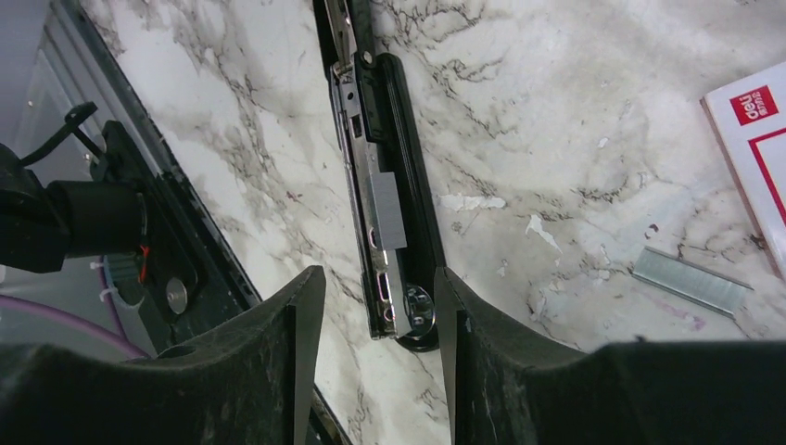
Query: Relative to the TCP, is the white-and-red box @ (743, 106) off to the right?
A. Yes
B. No
Result: A
Query: I want to know how far the white-and-red box is from the camera.
A. 243 mm
B. 133 mm
Result: B
